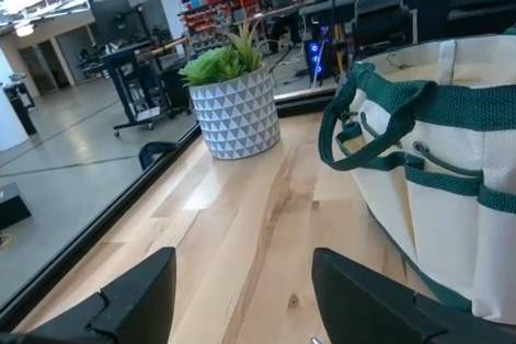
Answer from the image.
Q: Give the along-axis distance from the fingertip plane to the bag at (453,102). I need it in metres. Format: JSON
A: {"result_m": 0.078}
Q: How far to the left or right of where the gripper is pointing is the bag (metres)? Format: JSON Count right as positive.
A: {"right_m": 0.104}
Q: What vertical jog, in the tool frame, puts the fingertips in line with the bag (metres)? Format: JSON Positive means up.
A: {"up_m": 0.042}
